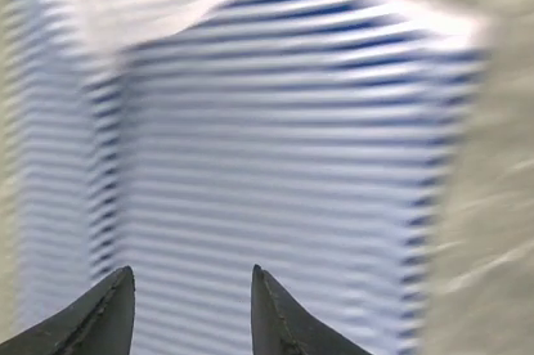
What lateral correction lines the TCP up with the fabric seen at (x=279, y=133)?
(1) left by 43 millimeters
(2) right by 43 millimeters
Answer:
2
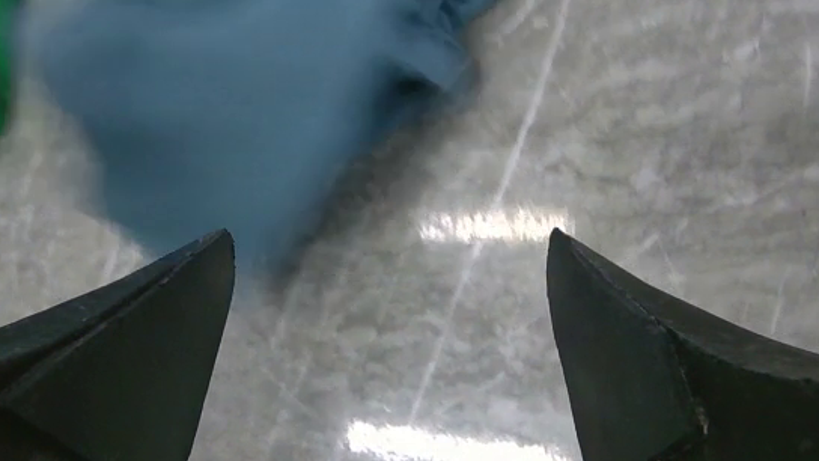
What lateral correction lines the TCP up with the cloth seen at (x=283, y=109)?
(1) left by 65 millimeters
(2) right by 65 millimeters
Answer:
1
